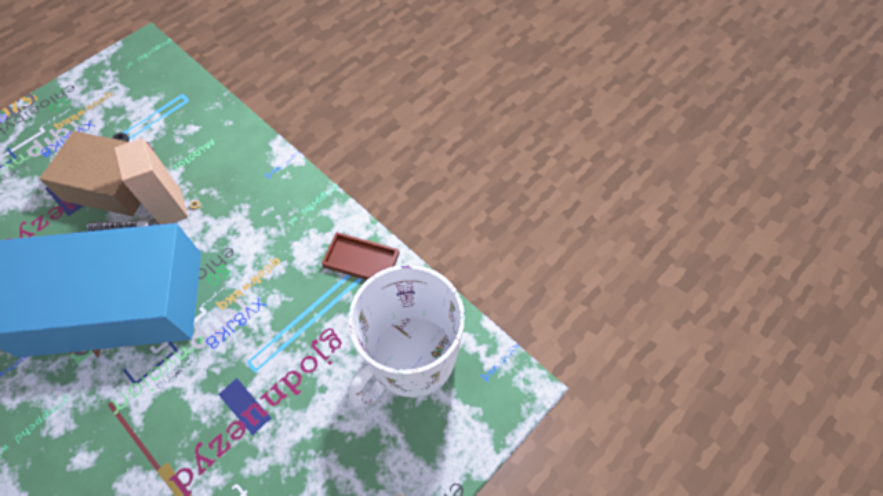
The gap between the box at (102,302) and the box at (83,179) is 54 mm.
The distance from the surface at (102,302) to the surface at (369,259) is 251 mm.
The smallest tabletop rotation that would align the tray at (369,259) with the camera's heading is 71°.
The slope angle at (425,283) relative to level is 88°.
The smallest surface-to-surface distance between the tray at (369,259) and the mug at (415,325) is 39 mm.
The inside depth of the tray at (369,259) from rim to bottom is 8 mm.
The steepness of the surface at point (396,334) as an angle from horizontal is 0°.
